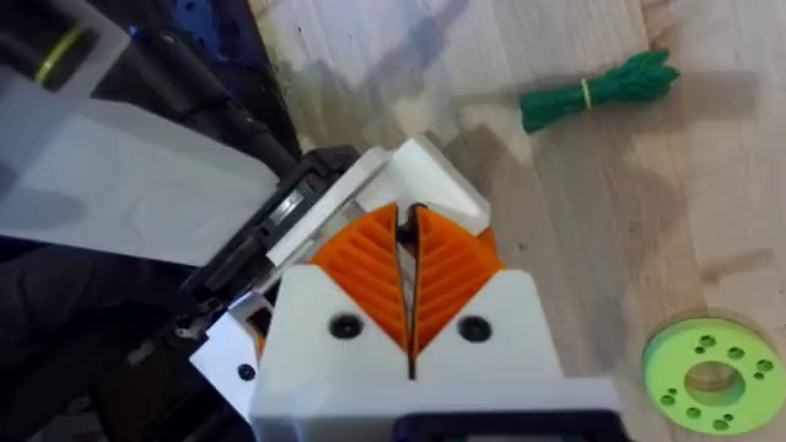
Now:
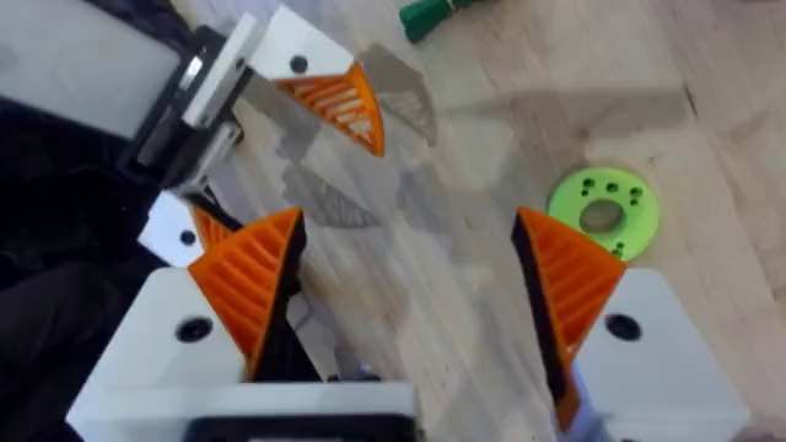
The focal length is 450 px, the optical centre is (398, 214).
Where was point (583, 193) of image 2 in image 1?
[698, 350]
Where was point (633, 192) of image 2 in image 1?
[760, 363]
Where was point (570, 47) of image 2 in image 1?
[721, 178]
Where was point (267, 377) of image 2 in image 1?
on the gripper
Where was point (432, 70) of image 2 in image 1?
[543, 167]
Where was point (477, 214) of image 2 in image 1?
[559, 332]
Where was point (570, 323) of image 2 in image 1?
on the gripper
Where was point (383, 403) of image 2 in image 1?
on the gripper
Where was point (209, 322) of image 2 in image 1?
on the gripper
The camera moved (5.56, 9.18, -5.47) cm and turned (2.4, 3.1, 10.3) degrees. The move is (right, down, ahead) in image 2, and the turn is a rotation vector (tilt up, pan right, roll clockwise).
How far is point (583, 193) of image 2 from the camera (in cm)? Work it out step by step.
Same point in image 1: (698, 350)
Lens distortion: small
Without the rotation = (698, 350) rotated by (-2.4, -3.1, -10.3) degrees = (687, 313)
Parallax in y = 313 - 193 = 120 px
Pixels from centre = 313 - 214 = 99 px
Depth = (focal length * move down - pixels from centre * move ahead) / parallax = (450 * 9.18 - 99 * (-5.47)) / 120 = (4131 - (-541.53)) / 120 = 4672.53 / 120 = 38.9 cm
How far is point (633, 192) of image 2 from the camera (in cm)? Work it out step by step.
Same point in image 1: (760, 363)
Lens distortion: small
Without the rotation = (760, 363) rotated by (-2.4, -3.1, -10.3) degrees = (747, 314)
Parallax in y = 314 - 192 = 122 px
Pixels from centre = 314 - 214 = 100 px
Depth = (focal length * move down - pixels from centre * move ahead) / parallax = (450 * 9.18 - 100 * (-5.47)) / 122 = (4131 - (-547)) / 122 = 4678 / 122 = 38.3 cm
